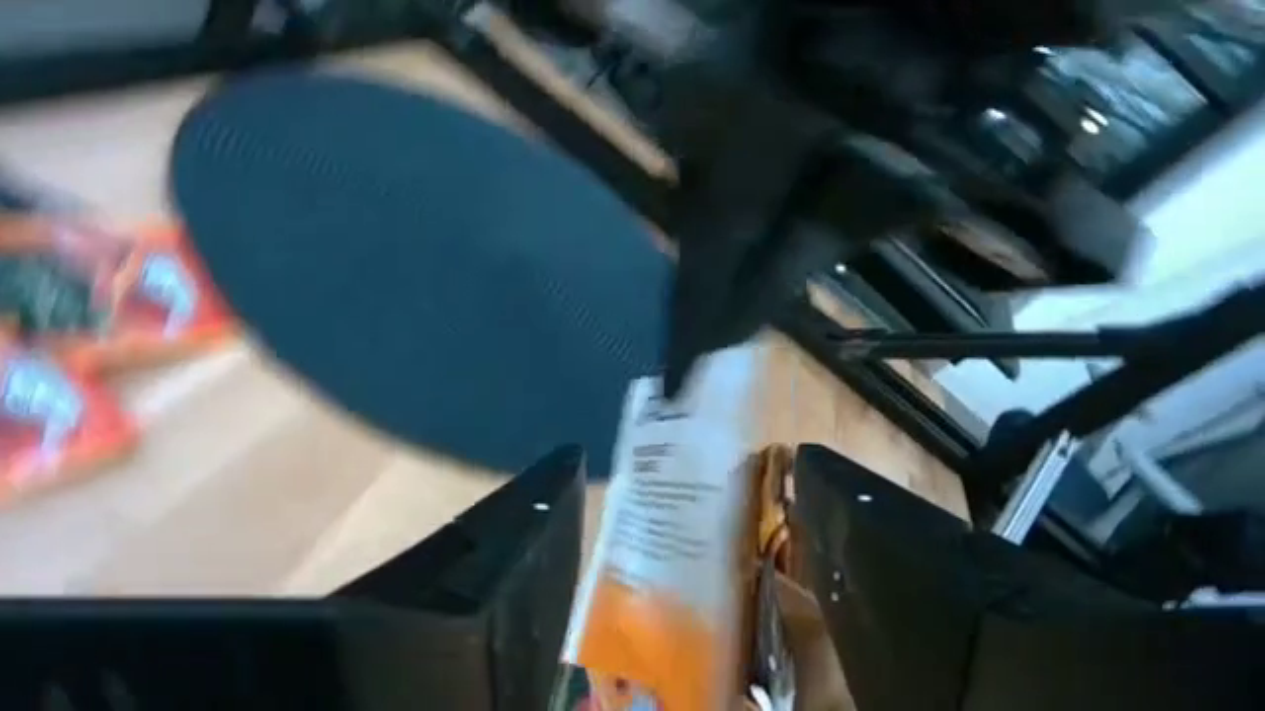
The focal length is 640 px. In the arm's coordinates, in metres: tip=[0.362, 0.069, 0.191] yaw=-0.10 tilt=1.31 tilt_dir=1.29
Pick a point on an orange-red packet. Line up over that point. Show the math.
Orange-red packet: pixel (68, 431)
Going straight down, the gripper lands: below the picture
Offset right in the picture ≈ -0.135 m
Offset up in the picture ≈ 0.089 m
Picture right, in the arm's axes = (cos(yaw), sin(yaw)) = (cos(-0.10), sin(-0.10)) = (0.995, -0.100)
Picture up, in the arm's axes = (-sin(yaw), cos(yaw)) = (0.100, 0.995)
Move = offset right * picture right + offset up * picture up = -0.135 * (0.995, -0.100) + 0.089 * (0.100, 0.995) = (-0.125, 0.102) m
New position = tip + move = (0.362, 0.069) + (-0.125, 0.102) = (0.237, 0.171) m
Distance to move = sqrt((-0.125)^2 + 0.102^2) = 0.161 m
Lined up before the move (within 0.02 m)? 0.161 >= 0.02, so no
